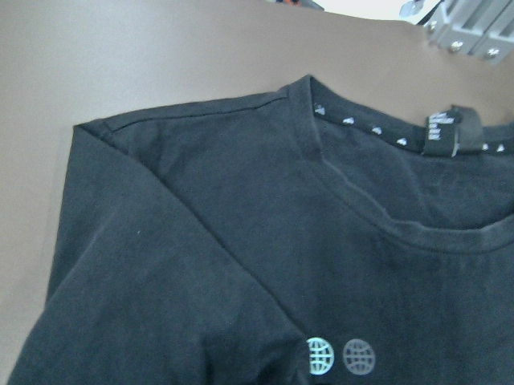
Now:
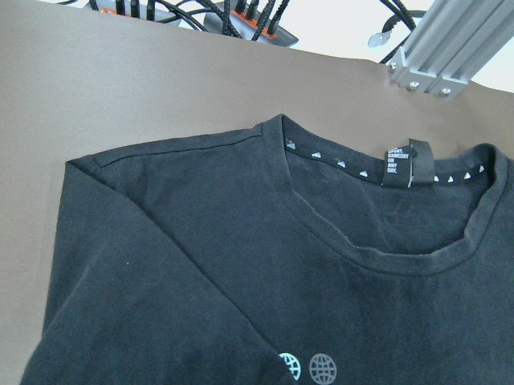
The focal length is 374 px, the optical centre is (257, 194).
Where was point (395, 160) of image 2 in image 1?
[438, 125]
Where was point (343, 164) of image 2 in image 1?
[379, 131]
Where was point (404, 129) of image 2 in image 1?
[446, 94]
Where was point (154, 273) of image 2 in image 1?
[168, 244]
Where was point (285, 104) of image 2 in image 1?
[312, 67]
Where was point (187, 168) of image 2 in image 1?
[205, 134]
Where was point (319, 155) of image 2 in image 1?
[352, 120]
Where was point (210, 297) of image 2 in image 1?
[230, 272]
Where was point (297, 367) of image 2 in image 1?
[330, 354]
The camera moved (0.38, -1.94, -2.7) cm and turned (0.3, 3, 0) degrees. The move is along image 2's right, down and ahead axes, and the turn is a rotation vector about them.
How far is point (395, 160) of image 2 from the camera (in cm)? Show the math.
Match in image 1: (438, 125)
Lens distortion: small
With the camera's turn undone = (438, 125) rotated by (-0.3, -3, 0) degrees = (414, 129)
Parallax in y = 129 − 160 = -31 px
Pixels from centre = 129 − 194 = -65 px
Depth = (focal length × move down − pixels from centre × move ahead) ÷ parallax = (374 × (-1.94) − (-65) × (-2.7)) ÷ (-31) = (-725.56 − 175.5) ÷ (-31) = -901.06 ÷ (-31) = 29.1 cm
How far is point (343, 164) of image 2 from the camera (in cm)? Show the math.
Match in image 1: (379, 131)
Lens distortion: small
With the camera's turn undone = (379, 131) rotated by (-0.3, -3, 0) degrees = (358, 134)
Parallax in y = 134 − 164 = -30 px
Pixels from centre = 134 − 194 = -60 px
Depth = (focal length × move down − pixels from centre × move ahead) ÷ parallax = (374 × (-1.94) − (-60) × (-2.7)) ÷ (-30) = (-725.56 − 162) ÷ (-30) = -887.56 ÷ (-30) = 29.6 cm
